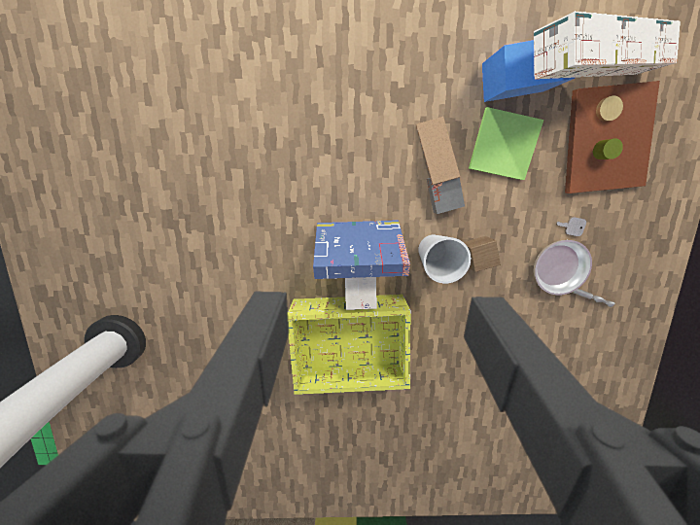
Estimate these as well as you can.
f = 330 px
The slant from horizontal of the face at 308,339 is 0 deg.
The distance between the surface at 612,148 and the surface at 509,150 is 13.7 centimetres.
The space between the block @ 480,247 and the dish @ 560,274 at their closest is 6.7 centimetres.
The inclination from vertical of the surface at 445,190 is 90 deg.
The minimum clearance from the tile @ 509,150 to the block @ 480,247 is 9.4 centimetres.
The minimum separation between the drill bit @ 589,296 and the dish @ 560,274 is 0.8 centimetres.
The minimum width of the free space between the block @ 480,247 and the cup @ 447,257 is 1.8 centimetres.
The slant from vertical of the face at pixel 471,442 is 90 deg.
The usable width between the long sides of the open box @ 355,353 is 11.9 centimetres.
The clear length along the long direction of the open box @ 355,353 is 16.7 centimetres.
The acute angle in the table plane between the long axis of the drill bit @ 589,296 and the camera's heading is 65 deg.
